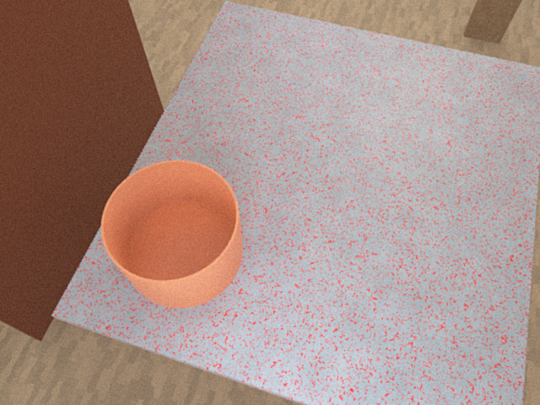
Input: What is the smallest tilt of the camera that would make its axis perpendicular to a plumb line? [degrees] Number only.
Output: 61
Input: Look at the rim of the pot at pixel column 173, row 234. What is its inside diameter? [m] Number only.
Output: 0.227
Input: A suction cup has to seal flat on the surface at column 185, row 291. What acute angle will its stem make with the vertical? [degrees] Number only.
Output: 89
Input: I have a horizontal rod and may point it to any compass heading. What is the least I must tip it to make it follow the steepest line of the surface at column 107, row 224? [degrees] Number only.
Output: 89
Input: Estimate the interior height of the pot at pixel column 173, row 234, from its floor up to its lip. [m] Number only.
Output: 0.141
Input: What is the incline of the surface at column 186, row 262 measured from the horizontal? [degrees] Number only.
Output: 0
